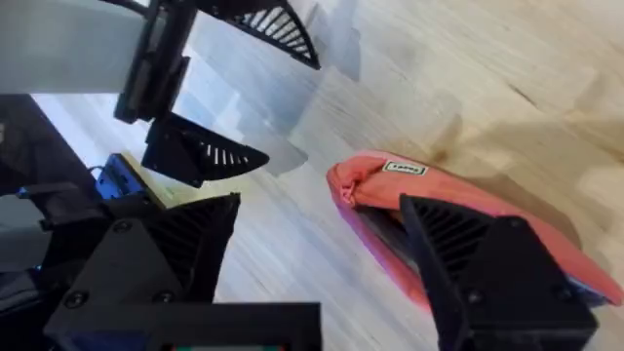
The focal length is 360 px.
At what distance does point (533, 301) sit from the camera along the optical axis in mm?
105

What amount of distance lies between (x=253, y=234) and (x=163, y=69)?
240mm

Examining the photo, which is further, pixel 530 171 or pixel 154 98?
pixel 530 171

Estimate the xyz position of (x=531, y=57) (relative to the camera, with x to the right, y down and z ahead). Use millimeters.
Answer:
(182, -96, 301)

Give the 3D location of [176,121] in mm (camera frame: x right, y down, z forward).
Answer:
(-116, -41, 298)

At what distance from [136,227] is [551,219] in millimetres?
316

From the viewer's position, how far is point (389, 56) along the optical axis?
0.353 m

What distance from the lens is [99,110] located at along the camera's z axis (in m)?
0.545

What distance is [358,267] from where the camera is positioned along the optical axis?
0.383m

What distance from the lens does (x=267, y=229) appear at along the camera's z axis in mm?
431

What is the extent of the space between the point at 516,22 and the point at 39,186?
1.681 ft

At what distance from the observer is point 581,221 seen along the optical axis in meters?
0.294

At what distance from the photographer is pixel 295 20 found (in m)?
0.274

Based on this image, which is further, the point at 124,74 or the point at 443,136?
the point at 443,136

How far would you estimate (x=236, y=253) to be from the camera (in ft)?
1.489

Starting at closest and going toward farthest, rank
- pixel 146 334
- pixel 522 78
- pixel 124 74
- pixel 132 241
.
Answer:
1. pixel 146 334
2. pixel 132 241
3. pixel 124 74
4. pixel 522 78

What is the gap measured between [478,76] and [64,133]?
619 mm

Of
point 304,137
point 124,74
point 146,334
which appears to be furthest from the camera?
point 304,137

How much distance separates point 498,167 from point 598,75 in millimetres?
101

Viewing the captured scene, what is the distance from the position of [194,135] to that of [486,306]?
0.851 feet

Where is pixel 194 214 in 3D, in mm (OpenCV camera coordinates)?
(-54, 19, 159)

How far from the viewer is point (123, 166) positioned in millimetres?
519

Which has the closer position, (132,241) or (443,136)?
(132,241)
